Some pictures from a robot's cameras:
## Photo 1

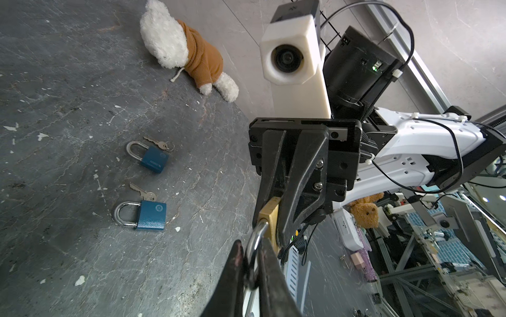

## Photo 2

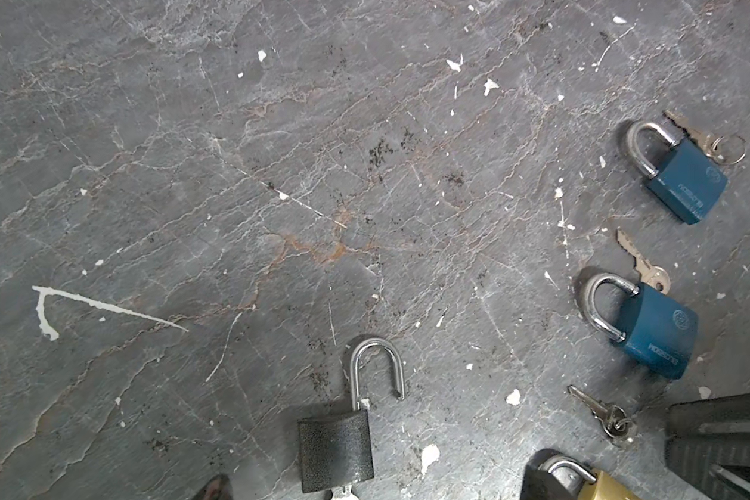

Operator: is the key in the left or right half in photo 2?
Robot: right
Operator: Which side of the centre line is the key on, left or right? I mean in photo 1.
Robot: left
